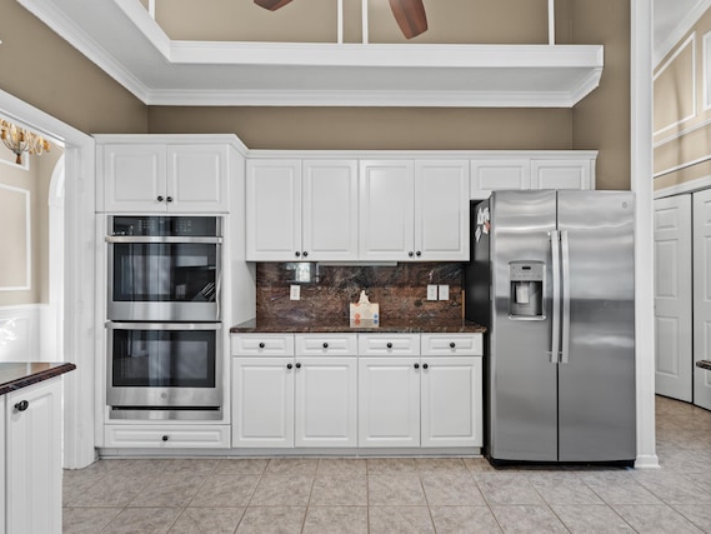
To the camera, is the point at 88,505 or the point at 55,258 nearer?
the point at 88,505

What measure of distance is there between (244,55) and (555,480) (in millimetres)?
3640

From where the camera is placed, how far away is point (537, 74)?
3.77 metres

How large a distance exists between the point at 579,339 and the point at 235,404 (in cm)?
241

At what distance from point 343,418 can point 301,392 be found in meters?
0.35

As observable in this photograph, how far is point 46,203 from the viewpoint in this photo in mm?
5163

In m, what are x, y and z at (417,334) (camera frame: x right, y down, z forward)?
(0.45, 0.48, 3.48)

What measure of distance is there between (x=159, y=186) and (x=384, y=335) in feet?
6.22

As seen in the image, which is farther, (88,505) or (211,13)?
(211,13)

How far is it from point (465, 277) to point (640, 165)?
152 cm

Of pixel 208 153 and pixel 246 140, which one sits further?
pixel 246 140

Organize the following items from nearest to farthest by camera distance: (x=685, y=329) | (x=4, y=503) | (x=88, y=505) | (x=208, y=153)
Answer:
(x=4, y=503) → (x=88, y=505) → (x=208, y=153) → (x=685, y=329)

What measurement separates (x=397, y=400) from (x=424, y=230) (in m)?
1.29

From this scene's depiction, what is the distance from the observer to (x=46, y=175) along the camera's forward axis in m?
5.13

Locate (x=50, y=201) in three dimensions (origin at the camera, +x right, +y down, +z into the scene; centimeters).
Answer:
(-319, -68, 517)

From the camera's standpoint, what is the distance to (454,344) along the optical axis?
11.4 ft

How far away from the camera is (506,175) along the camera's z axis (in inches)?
150

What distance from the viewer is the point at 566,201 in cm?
321

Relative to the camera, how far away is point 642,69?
331 centimetres

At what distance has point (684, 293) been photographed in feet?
16.1

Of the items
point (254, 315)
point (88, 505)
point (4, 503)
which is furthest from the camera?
point (254, 315)

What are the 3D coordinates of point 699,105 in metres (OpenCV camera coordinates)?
(3.30, -1.55, 4.60)

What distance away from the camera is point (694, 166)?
4686mm
